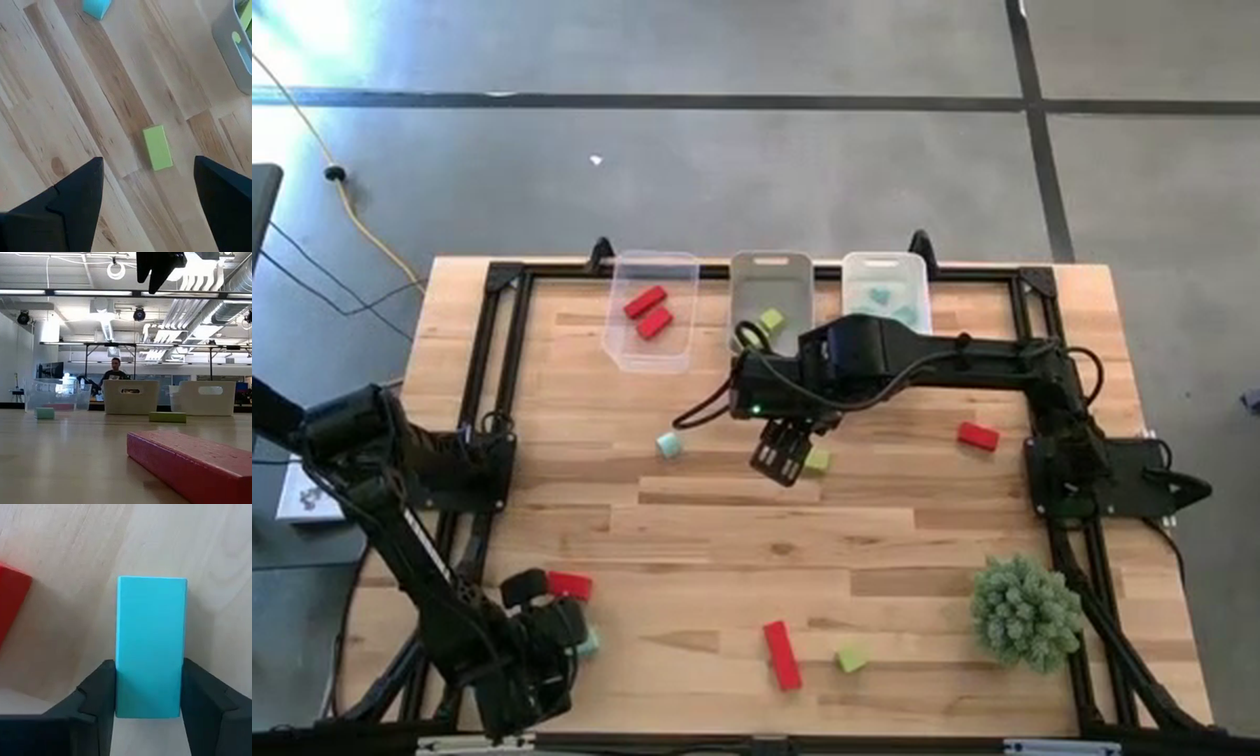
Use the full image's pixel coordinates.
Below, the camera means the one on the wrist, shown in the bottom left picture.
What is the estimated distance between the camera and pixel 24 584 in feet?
0.329

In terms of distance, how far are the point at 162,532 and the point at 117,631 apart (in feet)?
0.173

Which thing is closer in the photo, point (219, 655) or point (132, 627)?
point (132, 627)

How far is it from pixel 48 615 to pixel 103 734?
0.061m

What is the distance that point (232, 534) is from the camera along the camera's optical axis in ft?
0.356

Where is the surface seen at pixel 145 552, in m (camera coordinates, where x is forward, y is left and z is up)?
(0.107, -0.009, 0.036)

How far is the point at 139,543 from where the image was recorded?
4.19 inches

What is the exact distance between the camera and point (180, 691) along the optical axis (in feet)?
0.307

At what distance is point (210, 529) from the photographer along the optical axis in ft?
0.353

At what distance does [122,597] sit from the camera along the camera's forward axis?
0.091 m

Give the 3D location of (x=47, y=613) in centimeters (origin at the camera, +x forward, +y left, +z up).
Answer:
(10.7, 3.7, 0.8)

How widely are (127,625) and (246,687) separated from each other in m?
0.074

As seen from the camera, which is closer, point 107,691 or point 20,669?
point 107,691

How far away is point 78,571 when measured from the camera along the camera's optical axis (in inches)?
4.18

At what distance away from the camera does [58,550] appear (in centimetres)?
10.5

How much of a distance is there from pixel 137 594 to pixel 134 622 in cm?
1.1

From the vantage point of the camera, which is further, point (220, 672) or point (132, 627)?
point (220, 672)
